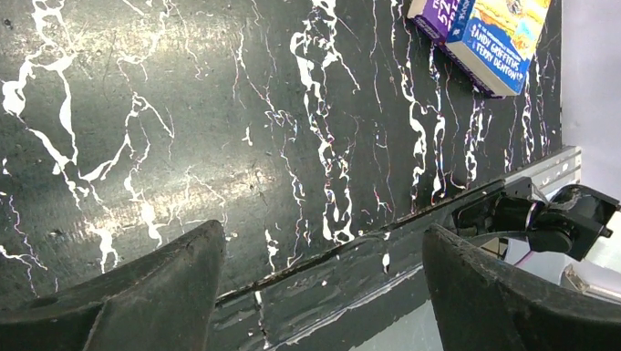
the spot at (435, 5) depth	42.6 cm
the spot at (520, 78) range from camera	49.0 cm
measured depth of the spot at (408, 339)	50.4 cm
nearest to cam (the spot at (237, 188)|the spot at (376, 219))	The spot at (237, 188)
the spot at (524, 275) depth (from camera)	8.9 cm
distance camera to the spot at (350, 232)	42.3 cm
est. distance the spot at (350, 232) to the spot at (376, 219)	3.9 cm
